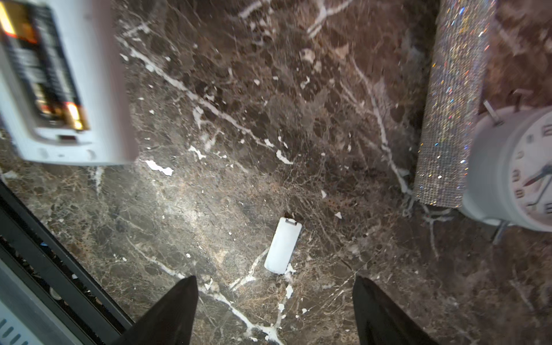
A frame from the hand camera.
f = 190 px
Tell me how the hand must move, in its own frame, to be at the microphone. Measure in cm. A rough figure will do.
16 cm to the right / 6 cm up / 12 cm forward
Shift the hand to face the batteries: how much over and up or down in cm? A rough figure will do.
10 cm to the left / 9 cm up
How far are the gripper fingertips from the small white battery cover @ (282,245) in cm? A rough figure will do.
12 cm
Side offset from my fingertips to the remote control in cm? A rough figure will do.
8 cm to the left
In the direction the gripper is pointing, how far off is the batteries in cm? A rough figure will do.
3 cm
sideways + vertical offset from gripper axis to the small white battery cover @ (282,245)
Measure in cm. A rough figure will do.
1 cm to the right / 7 cm down
